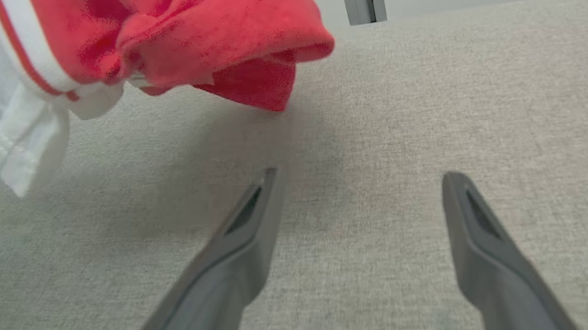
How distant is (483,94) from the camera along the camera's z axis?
0.218 meters

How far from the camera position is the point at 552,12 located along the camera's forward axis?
11.10 inches

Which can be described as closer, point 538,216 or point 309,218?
point 538,216

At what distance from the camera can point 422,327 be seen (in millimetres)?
135

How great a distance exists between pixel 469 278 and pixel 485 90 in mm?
173

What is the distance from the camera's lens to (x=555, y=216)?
14.6 cm

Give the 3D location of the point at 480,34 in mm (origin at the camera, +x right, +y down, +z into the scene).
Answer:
(139, -99, 283)

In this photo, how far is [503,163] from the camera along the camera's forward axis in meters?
0.175

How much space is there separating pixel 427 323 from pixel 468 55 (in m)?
0.195

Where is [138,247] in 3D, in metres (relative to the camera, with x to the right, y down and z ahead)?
(-0.073, 0.039, 0.209)

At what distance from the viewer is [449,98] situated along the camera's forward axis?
225 mm

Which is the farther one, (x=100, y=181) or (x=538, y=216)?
(x=100, y=181)

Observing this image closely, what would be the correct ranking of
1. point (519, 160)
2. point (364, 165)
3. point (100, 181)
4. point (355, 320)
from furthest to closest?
point (100, 181) > point (364, 165) > point (519, 160) > point (355, 320)

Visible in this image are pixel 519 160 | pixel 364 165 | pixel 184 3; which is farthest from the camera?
pixel 364 165

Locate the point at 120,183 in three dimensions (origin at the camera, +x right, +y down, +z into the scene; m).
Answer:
(-0.099, 0.011, 0.255)

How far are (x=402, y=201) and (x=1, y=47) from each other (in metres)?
0.153

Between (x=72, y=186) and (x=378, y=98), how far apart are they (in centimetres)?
19.5

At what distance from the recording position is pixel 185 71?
12.5 centimetres

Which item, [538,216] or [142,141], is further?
[142,141]

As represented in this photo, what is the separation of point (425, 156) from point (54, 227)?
203 mm

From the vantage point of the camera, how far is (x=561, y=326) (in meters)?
0.060

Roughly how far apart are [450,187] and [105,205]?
0.206 m

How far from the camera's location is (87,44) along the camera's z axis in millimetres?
127
